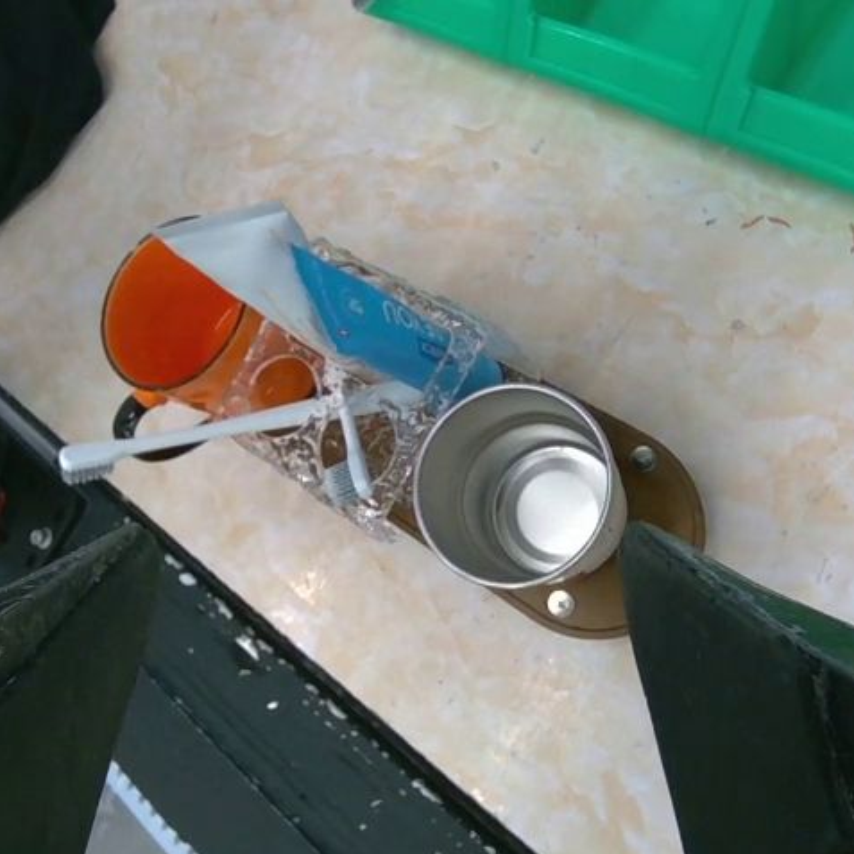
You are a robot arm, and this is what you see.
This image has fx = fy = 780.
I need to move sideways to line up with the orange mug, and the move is 0.121m to the left.
